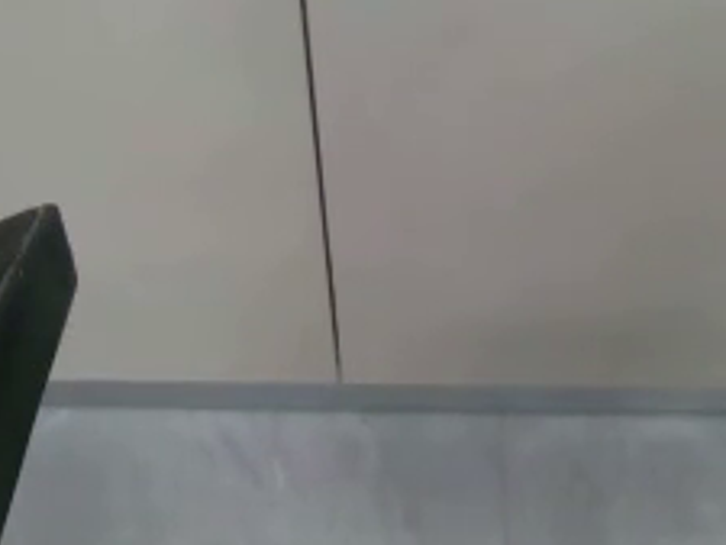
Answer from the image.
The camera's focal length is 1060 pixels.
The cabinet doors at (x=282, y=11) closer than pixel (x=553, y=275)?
Yep
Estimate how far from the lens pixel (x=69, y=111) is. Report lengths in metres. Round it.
0.55 metres
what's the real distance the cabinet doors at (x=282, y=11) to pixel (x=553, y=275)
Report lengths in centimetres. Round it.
24 centimetres
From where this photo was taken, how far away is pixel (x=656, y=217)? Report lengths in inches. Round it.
24 inches
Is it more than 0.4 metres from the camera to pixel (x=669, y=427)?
Yep
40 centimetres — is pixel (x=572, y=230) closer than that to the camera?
Nope
